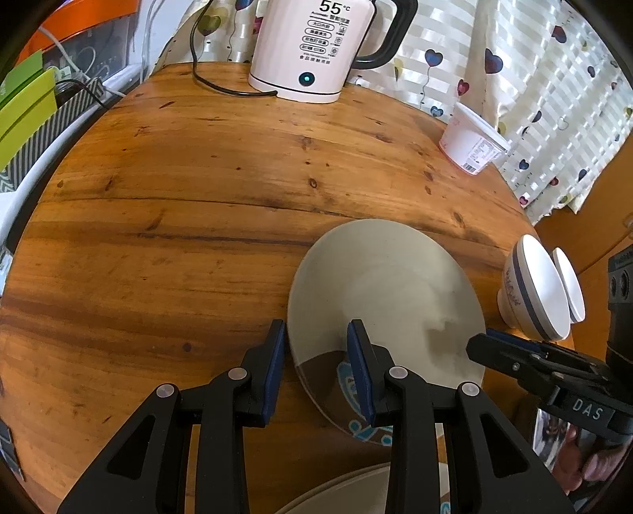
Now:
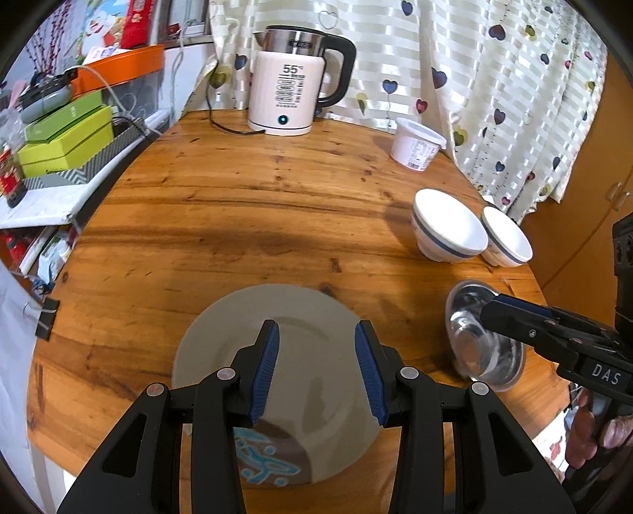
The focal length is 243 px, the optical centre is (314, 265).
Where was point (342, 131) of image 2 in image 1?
[377, 104]
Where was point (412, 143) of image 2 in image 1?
[476, 141]
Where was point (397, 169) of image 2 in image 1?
[452, 170]
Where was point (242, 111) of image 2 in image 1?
[240, 64]
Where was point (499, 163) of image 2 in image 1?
[523, 161]
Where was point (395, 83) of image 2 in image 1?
[439, 56]
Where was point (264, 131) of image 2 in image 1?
[275, 94]
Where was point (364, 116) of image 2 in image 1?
[397, 87]
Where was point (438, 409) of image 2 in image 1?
on the gripper
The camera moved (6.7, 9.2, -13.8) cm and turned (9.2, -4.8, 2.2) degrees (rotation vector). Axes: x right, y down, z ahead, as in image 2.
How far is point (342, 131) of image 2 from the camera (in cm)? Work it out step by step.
Same point in image 1: (377, 104)
Lens distortion: too large to triangulate
Estimated depth ≈ 53.2 cm
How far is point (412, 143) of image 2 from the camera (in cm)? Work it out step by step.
Same point in image 1: (476, 141)
Lens distortion: too large to triangulate
Estimated depth ≈ 41.7 cm
